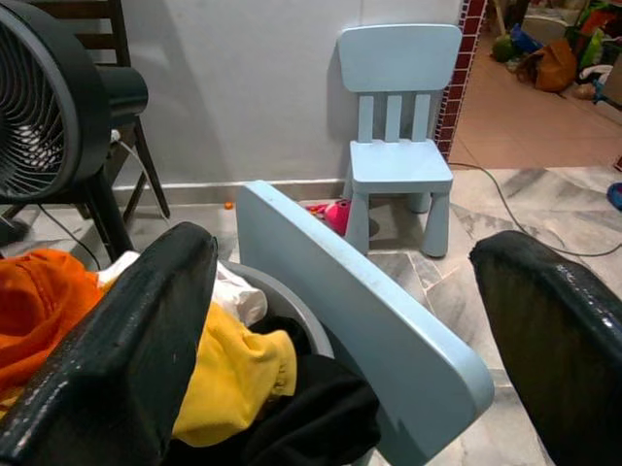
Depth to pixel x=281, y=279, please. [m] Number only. 0.491
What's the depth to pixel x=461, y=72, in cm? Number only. 127.1
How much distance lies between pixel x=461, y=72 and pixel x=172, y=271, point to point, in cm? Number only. 140.0
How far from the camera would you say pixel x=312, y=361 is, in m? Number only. 0.342
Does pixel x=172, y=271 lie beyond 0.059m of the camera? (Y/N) Y
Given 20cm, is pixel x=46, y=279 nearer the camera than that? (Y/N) N
